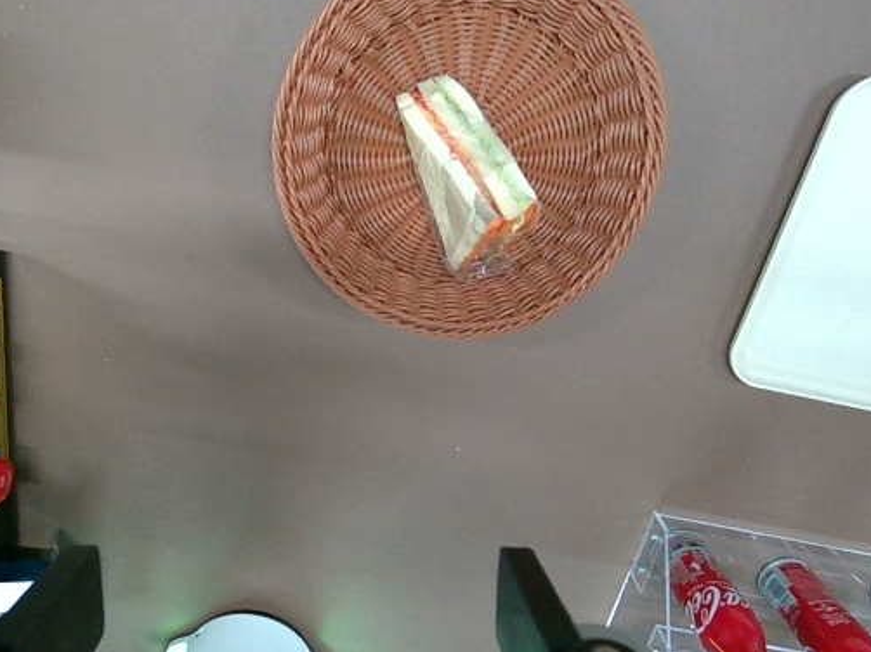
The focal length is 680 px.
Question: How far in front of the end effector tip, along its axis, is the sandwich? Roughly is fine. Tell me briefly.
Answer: Close to 32cm.

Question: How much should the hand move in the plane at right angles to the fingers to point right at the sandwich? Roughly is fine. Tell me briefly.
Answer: Roughly 9cm to the right and 11cm up.

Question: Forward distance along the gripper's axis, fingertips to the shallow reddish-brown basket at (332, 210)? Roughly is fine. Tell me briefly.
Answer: Roughly 42cm ahead of the tips.

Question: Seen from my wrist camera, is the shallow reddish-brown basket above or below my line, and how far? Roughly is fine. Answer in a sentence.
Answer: Offset is 9cm up.

